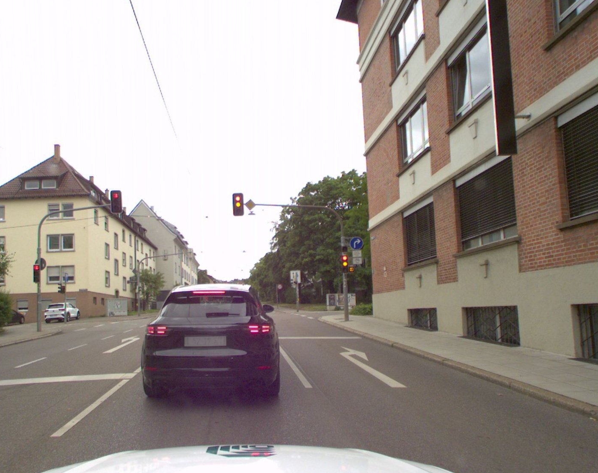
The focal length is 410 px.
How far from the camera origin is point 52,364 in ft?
28.3

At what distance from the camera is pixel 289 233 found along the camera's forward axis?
51699 millimetres

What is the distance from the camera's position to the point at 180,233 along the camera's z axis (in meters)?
74.5

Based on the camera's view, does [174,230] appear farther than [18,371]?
Yes

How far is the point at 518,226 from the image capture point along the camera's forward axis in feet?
34.4

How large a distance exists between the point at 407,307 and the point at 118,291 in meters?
36.7

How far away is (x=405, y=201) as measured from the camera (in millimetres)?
16774

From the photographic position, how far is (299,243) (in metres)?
44.9

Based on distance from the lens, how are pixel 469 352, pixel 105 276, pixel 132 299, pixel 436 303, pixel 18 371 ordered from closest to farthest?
pixel 18 371 < pixel 469 352 < pixel 436 303 < pixel 105 276 < pixel 132 299

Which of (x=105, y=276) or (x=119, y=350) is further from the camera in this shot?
(x=105, y=276)

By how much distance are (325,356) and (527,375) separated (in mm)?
3962

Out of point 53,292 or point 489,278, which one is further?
point 53,292

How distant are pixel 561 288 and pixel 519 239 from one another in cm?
163

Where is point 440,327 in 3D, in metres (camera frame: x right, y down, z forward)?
(4.39, 2.92, 13.81)

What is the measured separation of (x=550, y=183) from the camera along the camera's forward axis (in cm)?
958

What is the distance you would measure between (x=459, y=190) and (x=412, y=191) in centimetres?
288

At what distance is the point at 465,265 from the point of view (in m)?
12.5

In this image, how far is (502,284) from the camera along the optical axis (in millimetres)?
10905

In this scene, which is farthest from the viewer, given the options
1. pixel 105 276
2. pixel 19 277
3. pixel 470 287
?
pixel 105 276

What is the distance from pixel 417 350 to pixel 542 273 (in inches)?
118

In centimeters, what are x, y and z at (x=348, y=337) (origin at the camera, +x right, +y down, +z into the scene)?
(156, 337, 1405)

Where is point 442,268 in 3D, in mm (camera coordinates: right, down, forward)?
(4380, 1084, 13911)

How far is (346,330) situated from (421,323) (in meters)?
2.72
